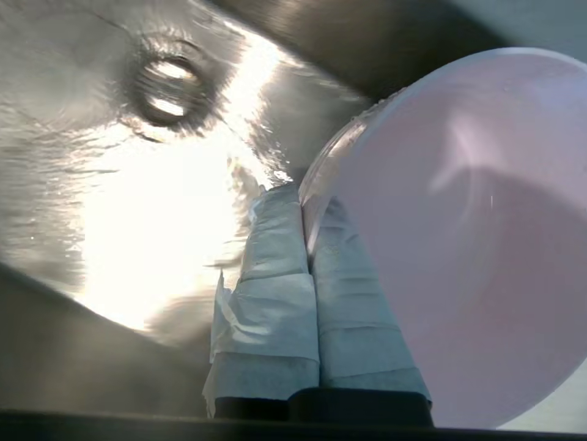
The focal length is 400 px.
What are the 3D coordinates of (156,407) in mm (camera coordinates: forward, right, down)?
(384, -138, 187)

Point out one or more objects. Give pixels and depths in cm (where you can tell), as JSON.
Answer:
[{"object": "pale pink bowl", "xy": [482, 233]}, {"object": "basin floor", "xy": [53, 122], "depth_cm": 42.5}]

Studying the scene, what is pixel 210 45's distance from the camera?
44.8cm

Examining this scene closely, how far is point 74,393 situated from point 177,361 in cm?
12.8

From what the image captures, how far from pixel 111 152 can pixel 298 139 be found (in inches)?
8.55

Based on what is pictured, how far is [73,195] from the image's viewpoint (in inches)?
17.14

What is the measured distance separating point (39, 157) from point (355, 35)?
36.2cm

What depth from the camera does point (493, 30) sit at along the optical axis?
0.263 metres

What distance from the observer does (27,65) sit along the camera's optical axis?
1.359ft

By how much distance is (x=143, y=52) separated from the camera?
0.436 meters

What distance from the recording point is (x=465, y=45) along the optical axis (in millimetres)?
288

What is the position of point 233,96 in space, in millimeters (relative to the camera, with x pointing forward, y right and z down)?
(456, -71, -145)

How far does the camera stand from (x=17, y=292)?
41.2 cm

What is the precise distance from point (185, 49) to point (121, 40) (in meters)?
0.072

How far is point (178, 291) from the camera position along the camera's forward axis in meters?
0.460
